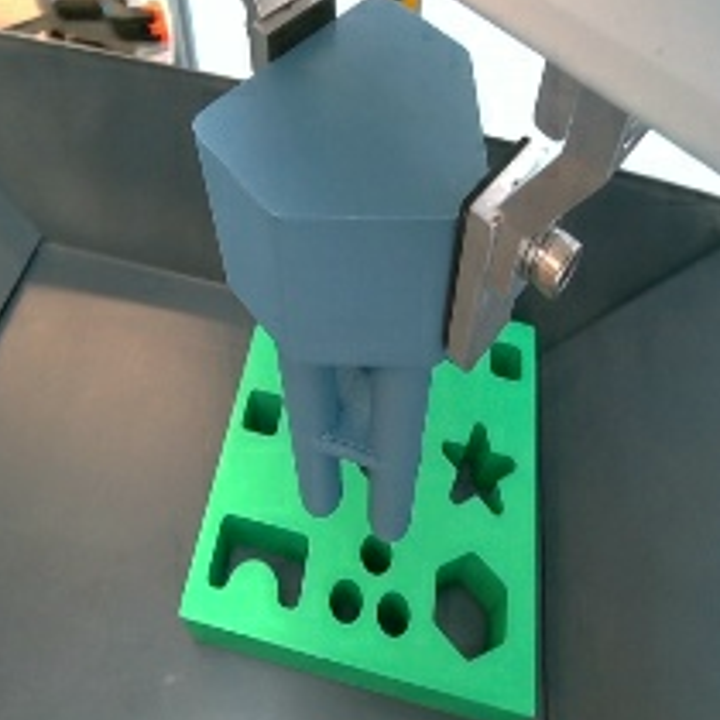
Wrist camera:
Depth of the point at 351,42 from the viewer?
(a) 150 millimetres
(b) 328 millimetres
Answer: a
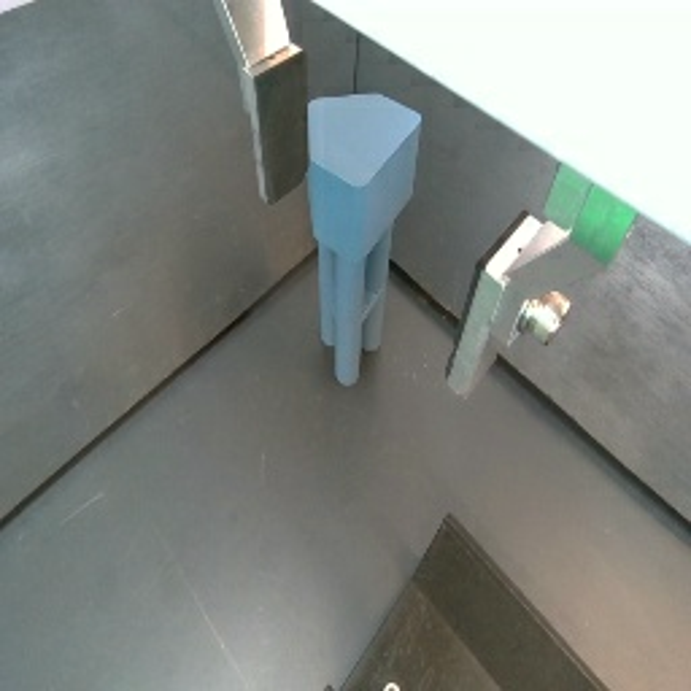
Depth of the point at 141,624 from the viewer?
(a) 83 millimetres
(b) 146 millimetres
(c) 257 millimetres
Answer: c
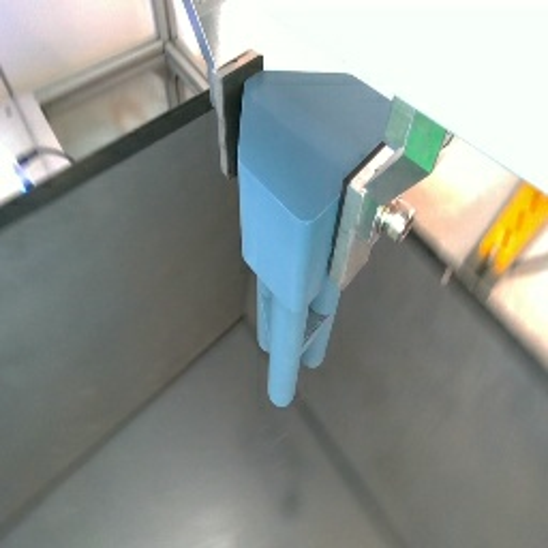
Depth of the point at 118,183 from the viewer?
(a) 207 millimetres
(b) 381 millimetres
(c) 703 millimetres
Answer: b
